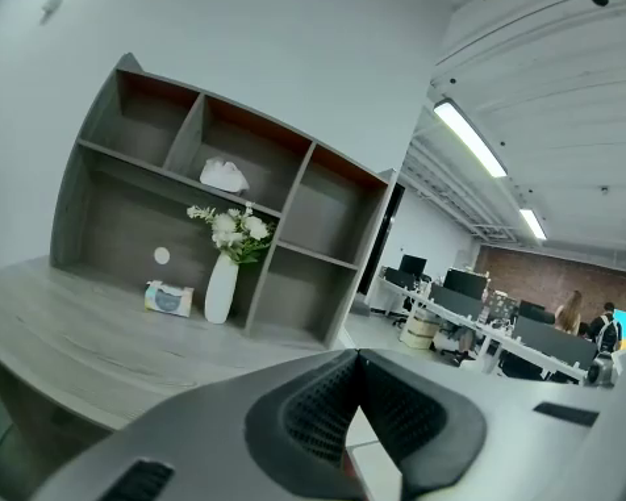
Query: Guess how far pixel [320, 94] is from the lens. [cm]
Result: 55.1 cm
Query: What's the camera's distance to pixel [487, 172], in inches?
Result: 80.3 in
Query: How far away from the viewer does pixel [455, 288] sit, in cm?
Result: 205.4 cm
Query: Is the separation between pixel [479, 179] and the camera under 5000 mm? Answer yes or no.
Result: Yes
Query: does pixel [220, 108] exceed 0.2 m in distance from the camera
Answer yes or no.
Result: Yes
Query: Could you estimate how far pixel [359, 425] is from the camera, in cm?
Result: 29.2 cm
